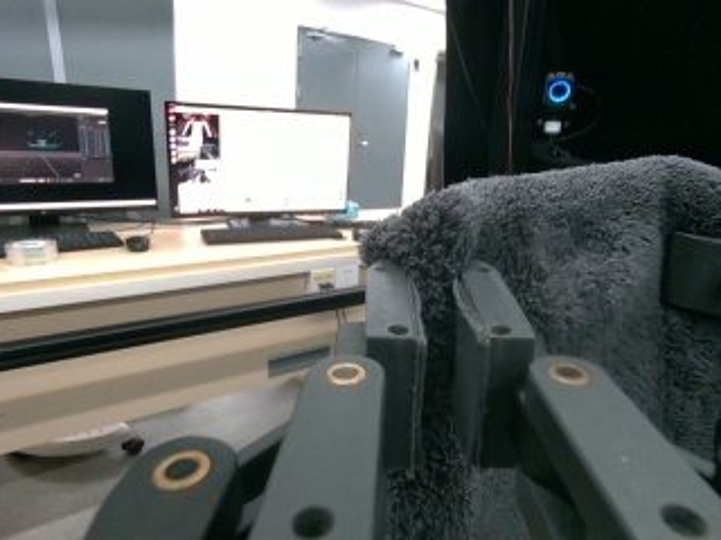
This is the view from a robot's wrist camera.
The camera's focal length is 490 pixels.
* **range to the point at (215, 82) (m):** 3.100
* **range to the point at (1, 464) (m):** 1.608
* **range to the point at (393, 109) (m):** 4.398
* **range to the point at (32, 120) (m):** 1.359
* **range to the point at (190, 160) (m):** 1.563
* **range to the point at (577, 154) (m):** 1.321
